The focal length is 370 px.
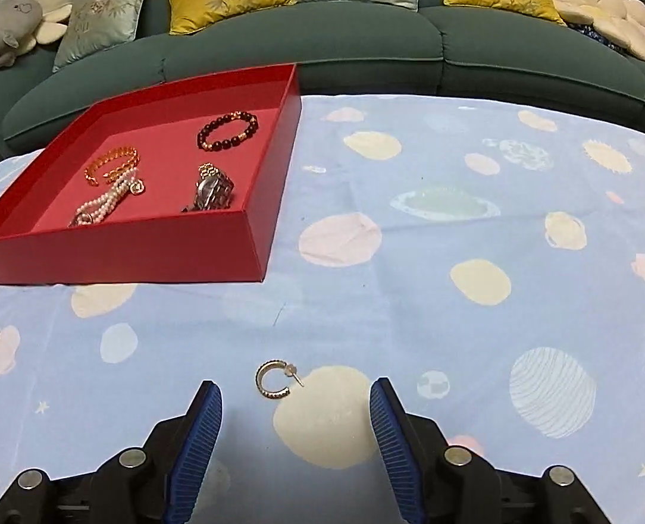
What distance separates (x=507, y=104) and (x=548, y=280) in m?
0.269

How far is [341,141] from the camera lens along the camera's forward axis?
0.975ft

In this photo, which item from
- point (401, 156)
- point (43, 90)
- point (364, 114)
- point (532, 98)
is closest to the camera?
point (401, 156)

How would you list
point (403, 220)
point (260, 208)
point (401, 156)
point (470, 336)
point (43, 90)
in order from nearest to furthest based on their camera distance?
point (470, 336)
point (260, 208)
point (403, 220)
point (401, 156)
point (43, 90)

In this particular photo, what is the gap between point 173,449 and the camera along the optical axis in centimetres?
7.6

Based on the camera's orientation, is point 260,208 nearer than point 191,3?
Yes

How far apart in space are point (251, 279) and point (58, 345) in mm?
127

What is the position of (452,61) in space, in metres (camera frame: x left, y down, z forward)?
(-0.322, -0.490, 0.758)

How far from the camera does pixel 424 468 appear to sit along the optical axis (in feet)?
0.241

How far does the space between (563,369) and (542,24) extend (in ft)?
3.789

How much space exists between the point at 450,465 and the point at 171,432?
0.231 feet

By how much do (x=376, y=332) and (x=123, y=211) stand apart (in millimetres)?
218

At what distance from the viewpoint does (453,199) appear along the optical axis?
0.772 ft

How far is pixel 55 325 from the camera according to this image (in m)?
0.184

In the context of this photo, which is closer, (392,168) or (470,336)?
(470,336)

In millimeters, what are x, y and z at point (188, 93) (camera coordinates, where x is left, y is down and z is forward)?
(139, -183, 345)

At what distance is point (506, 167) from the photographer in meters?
0.262

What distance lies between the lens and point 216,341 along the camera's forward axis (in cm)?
17.2

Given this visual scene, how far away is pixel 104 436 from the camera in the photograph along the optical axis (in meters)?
0.136

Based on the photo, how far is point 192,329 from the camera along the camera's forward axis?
0.582ft

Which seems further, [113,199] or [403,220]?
[113,199]

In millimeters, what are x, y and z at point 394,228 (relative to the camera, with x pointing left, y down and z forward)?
(-43, -20, 218)
